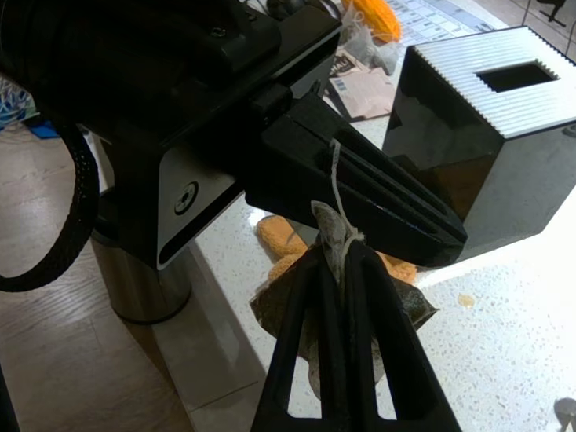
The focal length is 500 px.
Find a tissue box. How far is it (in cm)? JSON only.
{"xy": [503, 117], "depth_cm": 37.9}
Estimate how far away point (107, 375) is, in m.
1.28
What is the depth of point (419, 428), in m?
0.08
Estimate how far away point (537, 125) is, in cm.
37.5
